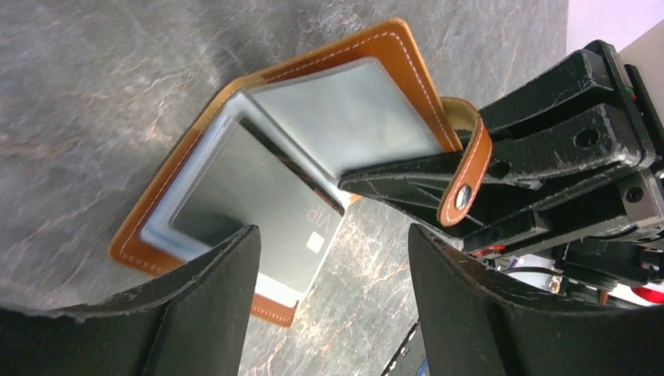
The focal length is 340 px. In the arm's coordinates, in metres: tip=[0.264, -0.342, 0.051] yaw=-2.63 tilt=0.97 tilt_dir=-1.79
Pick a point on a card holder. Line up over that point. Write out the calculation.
Card holder: at (384, 42)
Where the gripper would land: (288, 215)
Gap right in the picture ≈ -0.005 m, ignoring height (the point only appears right of the landing spot because of the viewpoint)
Gap up in the picture ≈ 0.073 m
Picture right, in the arm's axes = (cos(yaw), sin(yaw)) = (cos(-2.63), sin(-2.63)) = (-0.872, -0.490)
Picture up, in the arm's axes = (-sin(yaw), cos(yaw)) = (0.490, -0.872)
Move = gap right × picture right + gap up × picture up = -0.005 × (-0.872, -0.490) + 0.073 × (0.490, -0.872) = (0.040, -0.061) m
New position = tip + move = (0.264, -0.342) + (0.040, -0.061) = (0.304, -0.403) m
Distance to move = √(0.040² + (-0.061)²) = 0.073 m
Lined up before the move (within 0.02 m)? 0.073 ≥ 0.02, so no
